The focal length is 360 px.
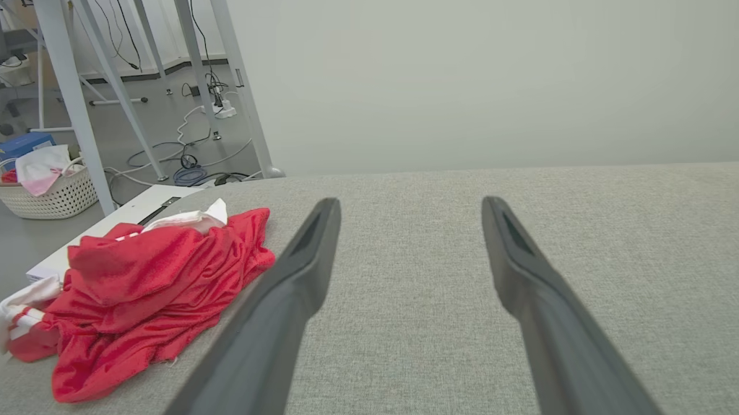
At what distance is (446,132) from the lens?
2.229 ft

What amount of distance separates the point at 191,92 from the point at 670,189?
2.568 meters

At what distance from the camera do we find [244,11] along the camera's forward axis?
1.963 feet

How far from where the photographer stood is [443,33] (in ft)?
1.869

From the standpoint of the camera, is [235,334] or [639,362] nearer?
[235,334]

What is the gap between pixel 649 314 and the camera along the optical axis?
24.4 cm

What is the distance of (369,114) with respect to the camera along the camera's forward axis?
2.230 feet

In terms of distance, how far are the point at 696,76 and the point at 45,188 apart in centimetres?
169.2

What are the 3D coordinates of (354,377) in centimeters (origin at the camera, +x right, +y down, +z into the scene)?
(-1.0, 11.4, 24.3)

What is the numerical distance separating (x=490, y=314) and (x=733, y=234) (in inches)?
10.03

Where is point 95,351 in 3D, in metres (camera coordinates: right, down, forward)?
(-0.200, 0.105, 0.270)

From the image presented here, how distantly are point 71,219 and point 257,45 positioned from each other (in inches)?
40.89

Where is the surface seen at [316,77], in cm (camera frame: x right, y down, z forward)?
(-9.8, -24.4, 65.0)

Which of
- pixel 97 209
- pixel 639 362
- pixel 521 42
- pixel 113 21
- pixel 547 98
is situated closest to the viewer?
pixel 639 362

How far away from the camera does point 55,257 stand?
29.22 inches

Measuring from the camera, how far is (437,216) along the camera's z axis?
370 mm

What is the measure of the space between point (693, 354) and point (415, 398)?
18.8 centimetres

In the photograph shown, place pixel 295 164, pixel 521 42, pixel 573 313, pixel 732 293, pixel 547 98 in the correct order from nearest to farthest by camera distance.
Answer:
pixel 573 313, pixel 732 293, pixel 521 42, pixel 547 98, pixel 295 164

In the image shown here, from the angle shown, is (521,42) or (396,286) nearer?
(396,286)

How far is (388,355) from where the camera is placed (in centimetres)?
25.2

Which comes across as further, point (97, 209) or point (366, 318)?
point (97, 209)

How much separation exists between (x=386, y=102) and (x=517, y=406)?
0.554 metres

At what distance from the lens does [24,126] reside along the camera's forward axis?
2.113 m
